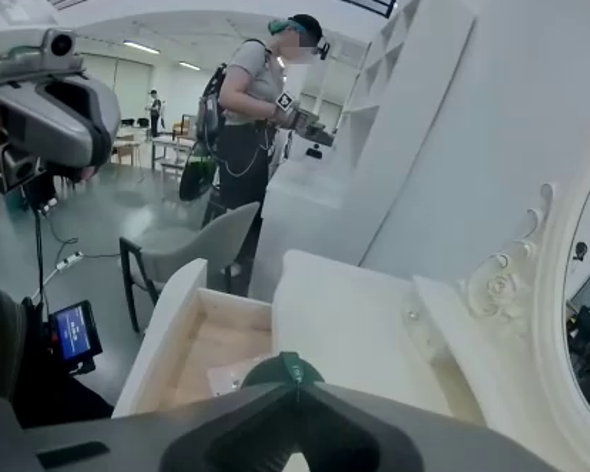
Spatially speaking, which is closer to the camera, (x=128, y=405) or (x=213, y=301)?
(x=128, y=405)

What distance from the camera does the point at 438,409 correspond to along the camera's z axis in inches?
10.02

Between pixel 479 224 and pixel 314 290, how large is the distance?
49.0 centimetres

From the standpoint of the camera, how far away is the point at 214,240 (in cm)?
64.0

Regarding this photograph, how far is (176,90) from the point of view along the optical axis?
3.830 metres

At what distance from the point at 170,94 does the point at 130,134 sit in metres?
1.259

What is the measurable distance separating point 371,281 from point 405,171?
665mm

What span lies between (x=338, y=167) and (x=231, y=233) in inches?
46.26

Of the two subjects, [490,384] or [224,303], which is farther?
[224,303]

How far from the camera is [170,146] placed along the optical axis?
293.0 centimetres

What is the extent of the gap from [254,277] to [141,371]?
103.9 cm

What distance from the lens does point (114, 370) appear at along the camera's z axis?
73.1 cm

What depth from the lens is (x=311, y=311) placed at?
0.399 m

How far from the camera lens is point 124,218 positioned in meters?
1.879

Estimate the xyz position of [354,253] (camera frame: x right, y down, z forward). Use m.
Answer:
(0.329, 0.091, 1.169)

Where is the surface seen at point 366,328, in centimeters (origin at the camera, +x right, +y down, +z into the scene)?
(14.8, 18.5, 39.5)

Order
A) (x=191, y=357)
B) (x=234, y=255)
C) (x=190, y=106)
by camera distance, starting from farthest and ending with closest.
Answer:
(x=190, y=106) > (x=234, y=255) > (x=191, y=357)

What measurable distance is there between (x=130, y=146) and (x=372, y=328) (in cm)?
426.5

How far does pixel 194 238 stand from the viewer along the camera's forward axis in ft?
1.946

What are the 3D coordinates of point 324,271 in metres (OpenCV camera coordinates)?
(0.074, 0.090, 0.535)

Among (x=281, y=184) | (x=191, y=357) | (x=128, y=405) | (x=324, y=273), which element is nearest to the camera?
(x=128, y=405)

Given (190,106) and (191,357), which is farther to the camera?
(190,106)

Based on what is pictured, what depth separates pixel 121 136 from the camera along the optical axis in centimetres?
322.7
